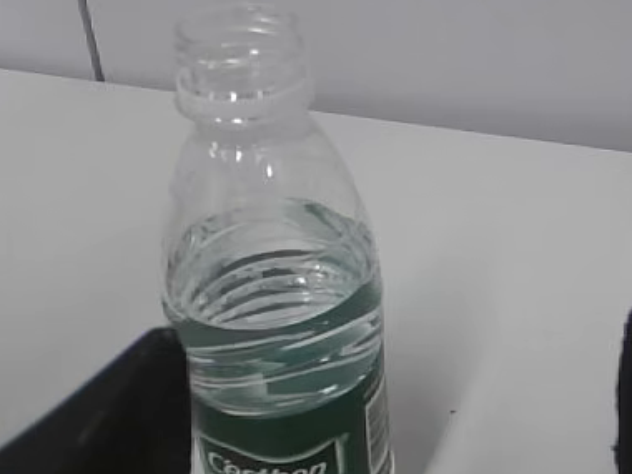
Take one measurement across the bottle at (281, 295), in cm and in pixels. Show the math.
Physical size ≈ 5.8 cm
Edge pixels: (163, 303), (382, 289)
Size in the image = √((382 - 163)² + (303 - 289)²) = 219 px
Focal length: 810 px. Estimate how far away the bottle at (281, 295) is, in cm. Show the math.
Distance = focal length · physical size / size in the image = 810 · 5.8 / 219 = 21.5 cm
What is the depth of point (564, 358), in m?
0.338
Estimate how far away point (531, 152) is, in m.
0.487
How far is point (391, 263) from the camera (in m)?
0.399
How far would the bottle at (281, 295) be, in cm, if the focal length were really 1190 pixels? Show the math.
Distance = focal length · physical size / size in the image = 1190 · 5.8 / 219 = 31.5 cm
